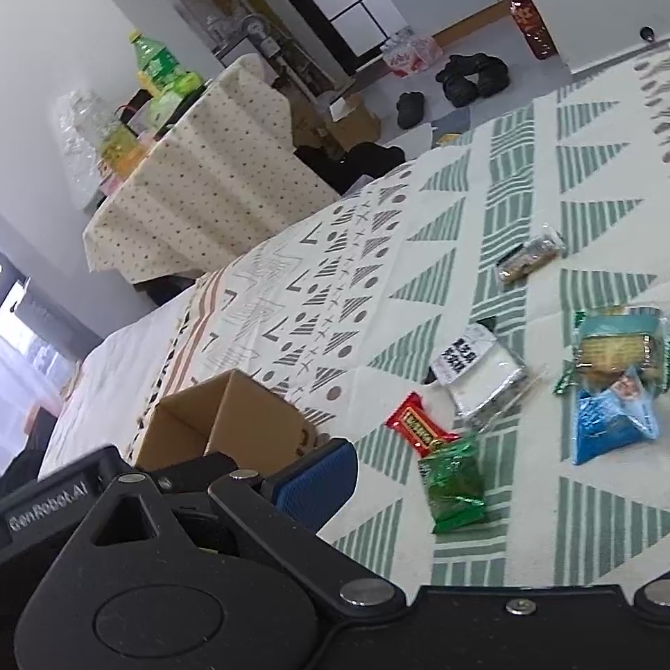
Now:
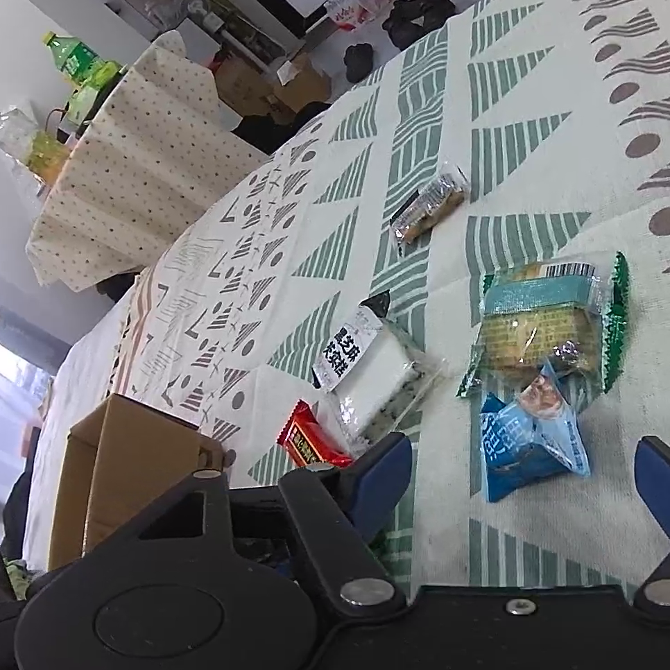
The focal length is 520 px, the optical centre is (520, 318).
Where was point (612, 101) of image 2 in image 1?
out of view
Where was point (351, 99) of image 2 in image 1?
[442, 155]
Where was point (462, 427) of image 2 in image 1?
[556, 414]
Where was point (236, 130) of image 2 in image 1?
[300, 159]
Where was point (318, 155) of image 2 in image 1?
[409, 199]
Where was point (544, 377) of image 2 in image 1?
[627, 377]
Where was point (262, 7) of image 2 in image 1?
[318, 39]
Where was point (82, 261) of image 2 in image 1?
[141, 256]
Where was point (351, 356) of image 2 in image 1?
[468, 359]
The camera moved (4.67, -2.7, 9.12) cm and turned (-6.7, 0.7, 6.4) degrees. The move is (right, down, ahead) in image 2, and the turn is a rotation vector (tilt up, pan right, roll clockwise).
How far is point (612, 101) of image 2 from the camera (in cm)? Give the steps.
In image 1: out of view, so can't triangulate
Depth ≈ 25.8 cm
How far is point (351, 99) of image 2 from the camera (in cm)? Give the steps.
In image 1: (442, 155)
Lens distortion: too large to triangulate
Depth ≈ 48.0 cm
